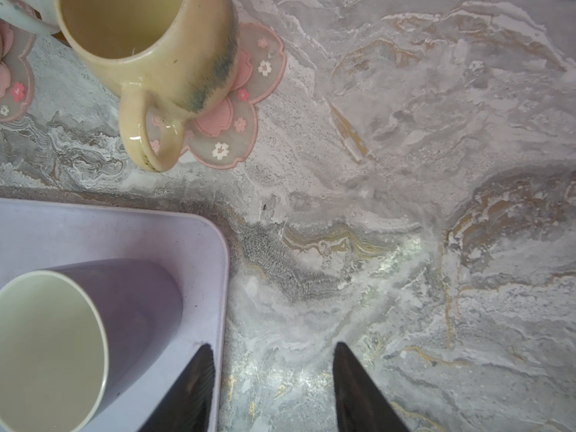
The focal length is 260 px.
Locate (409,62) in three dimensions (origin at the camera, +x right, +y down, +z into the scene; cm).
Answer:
(9.4, -11.2, 20.5)

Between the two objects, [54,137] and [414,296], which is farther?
[54,137]

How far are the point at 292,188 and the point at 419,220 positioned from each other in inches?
3.89

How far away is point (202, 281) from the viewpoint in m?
0.214

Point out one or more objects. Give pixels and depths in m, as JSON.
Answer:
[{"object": "pink flower coaster", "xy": [232, 139], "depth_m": 0.215}]

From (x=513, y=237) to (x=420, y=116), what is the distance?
10.5cm

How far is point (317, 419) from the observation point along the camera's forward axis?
20.4 centimetres

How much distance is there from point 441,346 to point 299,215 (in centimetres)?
13.6

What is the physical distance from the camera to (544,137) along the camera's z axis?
0.194 metres

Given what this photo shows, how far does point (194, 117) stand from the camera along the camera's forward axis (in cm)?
18.7

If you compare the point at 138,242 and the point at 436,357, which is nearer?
the point at 436,357

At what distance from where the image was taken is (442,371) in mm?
197

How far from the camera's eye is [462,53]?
201mm

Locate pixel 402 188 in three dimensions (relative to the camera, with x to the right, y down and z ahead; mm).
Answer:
(87, -20, 203)

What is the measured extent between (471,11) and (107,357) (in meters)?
0.323

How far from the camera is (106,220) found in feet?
0.735

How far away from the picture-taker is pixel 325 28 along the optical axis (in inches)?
8.35

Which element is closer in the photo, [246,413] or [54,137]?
[246,413]
